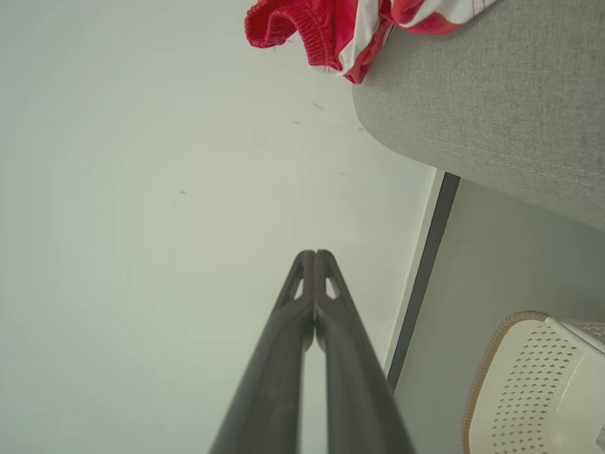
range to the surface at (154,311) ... 0.72 metres
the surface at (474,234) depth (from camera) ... 0.62 metres
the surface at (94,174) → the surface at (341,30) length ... 0.54 metres
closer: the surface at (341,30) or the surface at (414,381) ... the surface at (341,30)
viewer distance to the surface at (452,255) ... 0.69 metres
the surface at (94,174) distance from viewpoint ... 0.59 metres
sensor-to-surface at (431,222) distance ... 0.68 metres
